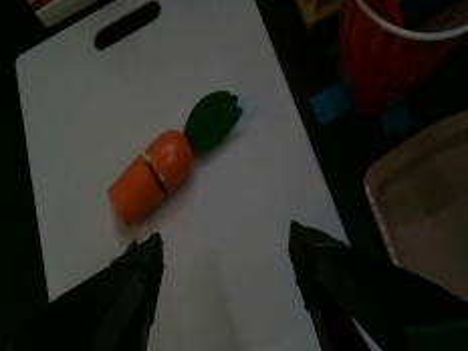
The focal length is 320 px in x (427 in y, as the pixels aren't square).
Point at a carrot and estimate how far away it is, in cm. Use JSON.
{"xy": [164, 166], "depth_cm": 26.7}
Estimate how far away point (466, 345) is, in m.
0.07
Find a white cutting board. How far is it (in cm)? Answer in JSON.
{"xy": [95, 130], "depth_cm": 32.4}
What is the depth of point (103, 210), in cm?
30.1
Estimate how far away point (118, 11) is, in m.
0.36
